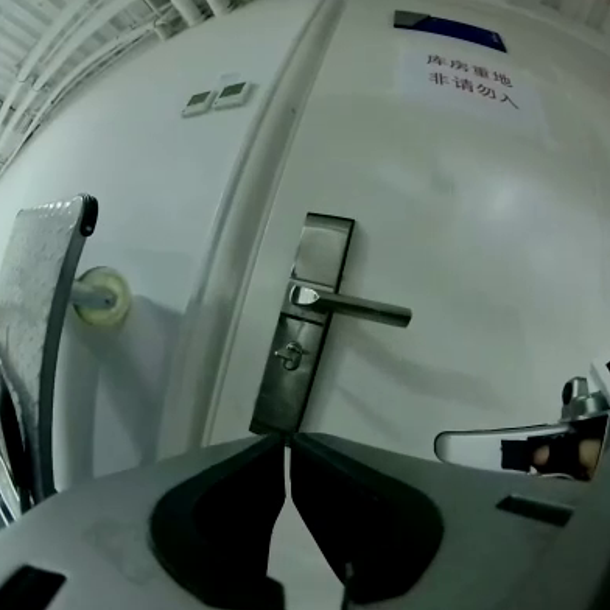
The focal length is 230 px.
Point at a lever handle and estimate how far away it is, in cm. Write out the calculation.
Location: (302, 296)
Endpoints: (290, 294), (412, 319)
Span in the image = √((412 - 290)² + (319 - 294)²) = 125 px
Real span ≈ 13.3 cm
Distance from the camera = focal length · real span / span in the image = 230 · 13.3 / 125 = 24.5 cm
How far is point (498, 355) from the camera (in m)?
0.234
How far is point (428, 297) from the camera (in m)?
0.269
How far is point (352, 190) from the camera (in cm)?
30.8
